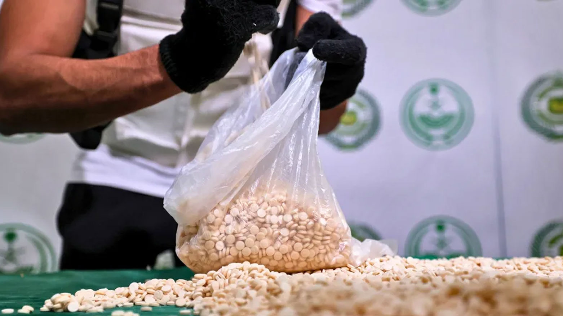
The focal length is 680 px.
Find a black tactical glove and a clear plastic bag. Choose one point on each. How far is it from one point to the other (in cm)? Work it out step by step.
Black tactical glove: at (335, 56), depth ≈ 75.4 cm
Clear plastic bag: at (266, 185), depth ≈ 73.1 cm
Difference across the image ≈ 16.2 cm
Depth difference = 75.4 − 73.1 = 2.3 cm
Distance = √(difference across the image² + depth difference²) = √(16.2² + 2.3²) = 16.4 cm
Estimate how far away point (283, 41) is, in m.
1.03
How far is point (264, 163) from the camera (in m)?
0.74
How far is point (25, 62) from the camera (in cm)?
83.8
